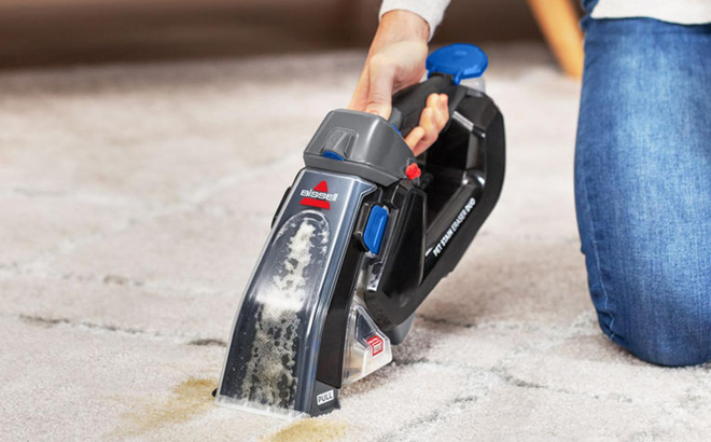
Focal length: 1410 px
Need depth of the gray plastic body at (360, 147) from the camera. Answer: 118.9cm
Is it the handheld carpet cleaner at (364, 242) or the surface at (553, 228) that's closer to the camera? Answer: The handheld carpet cleaner at (364, 242)
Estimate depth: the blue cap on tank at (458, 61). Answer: 134.8cm
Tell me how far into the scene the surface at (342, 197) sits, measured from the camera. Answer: 118.2cm
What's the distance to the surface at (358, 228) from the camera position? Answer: 118.0cm
